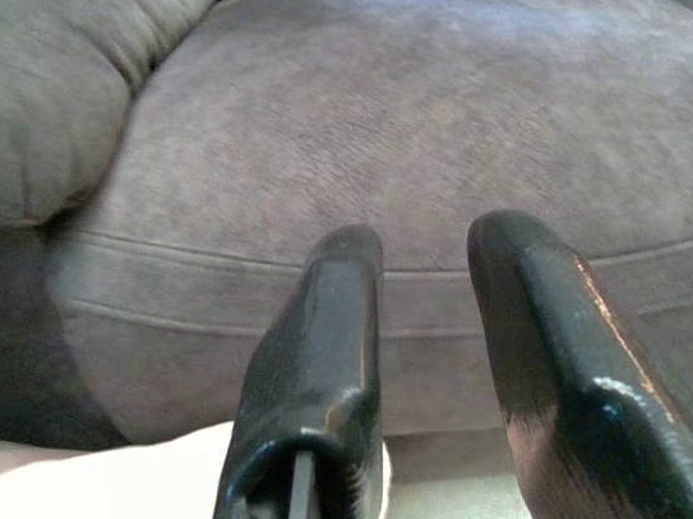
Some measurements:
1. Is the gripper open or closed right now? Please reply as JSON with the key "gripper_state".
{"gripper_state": "open"}
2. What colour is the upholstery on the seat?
It is a brownish grey.
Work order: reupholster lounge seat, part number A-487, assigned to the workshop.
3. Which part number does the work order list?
A-487
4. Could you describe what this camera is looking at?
The view looks past two dark, glossy gripper fingers toward a piece of upholstered furniture with a wide, rounded seat and a padded side at the left. Something bright white shows at the bottom left, with a pale floor beside it.
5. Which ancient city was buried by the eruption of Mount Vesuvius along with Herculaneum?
Pompeii was buried along with Herculaneum in AD 79.
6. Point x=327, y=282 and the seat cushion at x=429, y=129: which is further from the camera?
The seat cushion at x=429, y=129
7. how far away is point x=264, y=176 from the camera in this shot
29.1 centimetres
